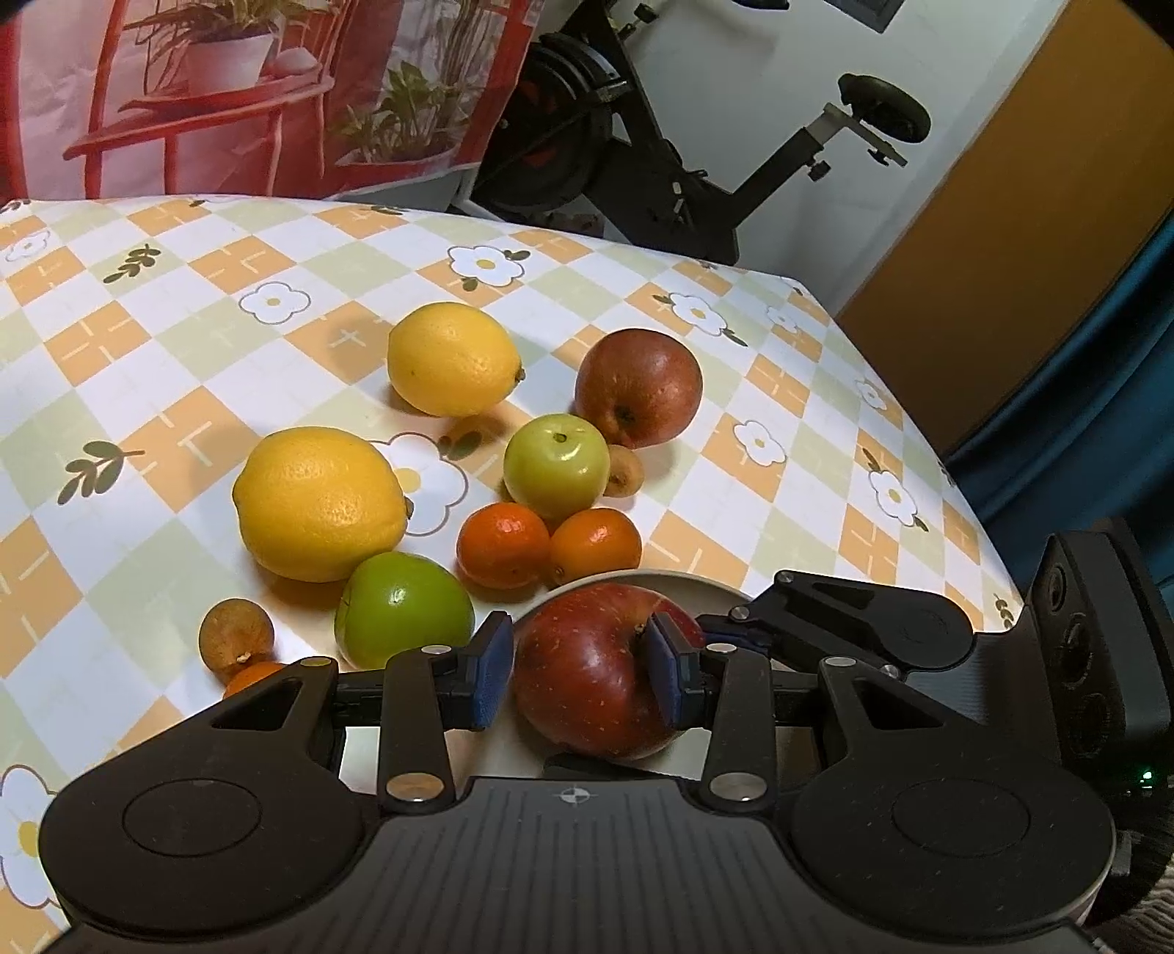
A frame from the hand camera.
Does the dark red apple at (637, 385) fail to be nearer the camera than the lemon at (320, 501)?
yes
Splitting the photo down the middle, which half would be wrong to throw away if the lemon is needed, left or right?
left
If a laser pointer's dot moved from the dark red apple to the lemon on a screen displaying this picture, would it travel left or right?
left
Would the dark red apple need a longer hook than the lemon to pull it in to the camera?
yes
